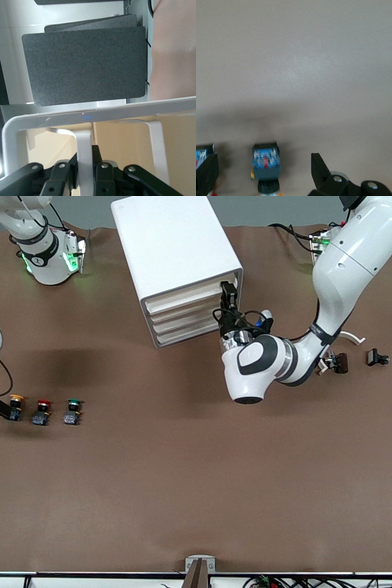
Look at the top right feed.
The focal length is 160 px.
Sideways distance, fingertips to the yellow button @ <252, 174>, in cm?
Left 1.9 cm.
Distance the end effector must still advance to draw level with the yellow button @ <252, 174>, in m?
Around 0.040 m.
